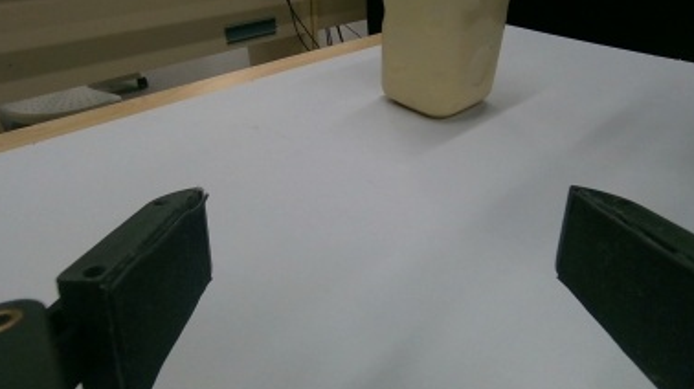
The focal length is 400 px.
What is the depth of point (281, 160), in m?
0.295
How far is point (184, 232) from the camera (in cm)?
8.0
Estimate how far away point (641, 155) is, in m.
0.290
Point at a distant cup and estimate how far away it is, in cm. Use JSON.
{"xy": [447, 35], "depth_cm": 29.6}
